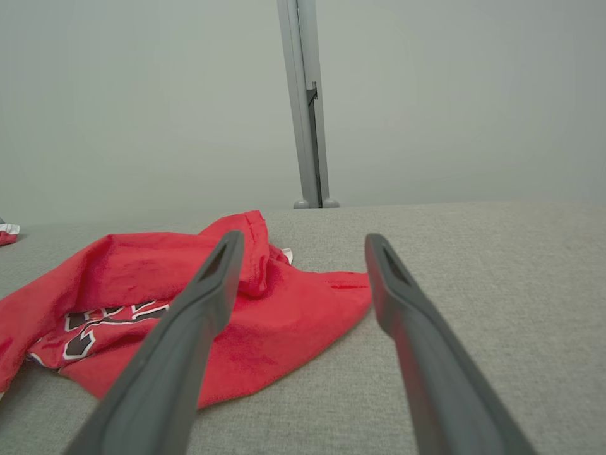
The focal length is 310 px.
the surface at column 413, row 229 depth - 34.8 centimeters.
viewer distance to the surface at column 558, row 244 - 29.6 centimeters.
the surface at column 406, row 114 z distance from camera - 60.7 centimeters.
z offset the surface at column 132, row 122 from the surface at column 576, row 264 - 44.2 centimeters.
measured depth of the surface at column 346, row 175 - 69.4 centimeters.
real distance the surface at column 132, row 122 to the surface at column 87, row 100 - 11.4 centimeters.
